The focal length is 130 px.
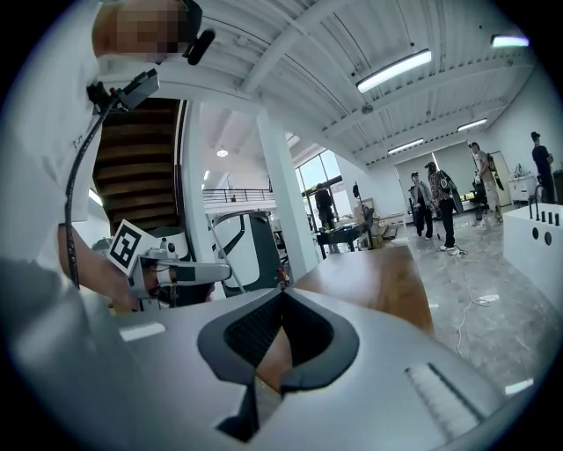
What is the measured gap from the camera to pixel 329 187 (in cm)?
672.5

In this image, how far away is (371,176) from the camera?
191.70 inches

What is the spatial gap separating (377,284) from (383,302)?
0.12 m

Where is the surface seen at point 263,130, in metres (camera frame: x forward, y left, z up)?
(1.475, 0.244, 1.162)

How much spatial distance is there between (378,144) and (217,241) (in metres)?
4.67

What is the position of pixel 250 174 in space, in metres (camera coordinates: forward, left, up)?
(7.403, 1.903, 2.804)

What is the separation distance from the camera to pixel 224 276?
6.73 inches

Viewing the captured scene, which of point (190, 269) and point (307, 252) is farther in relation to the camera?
point (307, 252)

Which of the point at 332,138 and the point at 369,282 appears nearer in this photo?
the point at 369,282

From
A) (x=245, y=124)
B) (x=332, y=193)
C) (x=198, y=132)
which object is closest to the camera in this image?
(x=198, y=132)

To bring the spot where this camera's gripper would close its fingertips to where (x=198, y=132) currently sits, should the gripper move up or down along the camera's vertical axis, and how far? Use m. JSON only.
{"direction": "up", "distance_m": 0.940}

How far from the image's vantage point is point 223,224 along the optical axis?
138.4 centimetres

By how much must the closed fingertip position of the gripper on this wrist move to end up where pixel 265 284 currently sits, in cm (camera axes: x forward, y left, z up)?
(131.8, 19.3, -65.6)

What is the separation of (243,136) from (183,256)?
18.489ft

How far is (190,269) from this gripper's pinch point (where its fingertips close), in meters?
0.12

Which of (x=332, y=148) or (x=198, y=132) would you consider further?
(x=332, y=148)

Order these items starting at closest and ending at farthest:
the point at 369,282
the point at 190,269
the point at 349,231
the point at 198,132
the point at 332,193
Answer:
1. the point at 190,269
2. the point at 369,282
3. the point at 198,132
4. the point at 349,231
5. the point at 332,193

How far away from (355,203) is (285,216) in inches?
214.35

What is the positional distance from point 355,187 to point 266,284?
2753 mm

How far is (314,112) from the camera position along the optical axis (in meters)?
1.94

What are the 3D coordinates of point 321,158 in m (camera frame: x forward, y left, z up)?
(6.734, -2.126, 3.501)

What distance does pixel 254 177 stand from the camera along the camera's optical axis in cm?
755.9

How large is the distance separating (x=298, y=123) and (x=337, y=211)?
17.966 ft

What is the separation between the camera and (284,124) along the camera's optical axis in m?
1.81

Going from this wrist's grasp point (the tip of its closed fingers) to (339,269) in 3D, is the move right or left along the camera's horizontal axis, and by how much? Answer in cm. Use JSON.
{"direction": "right", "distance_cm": 34.7}

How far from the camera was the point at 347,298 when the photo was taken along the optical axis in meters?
0.43

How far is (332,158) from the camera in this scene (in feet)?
20.58
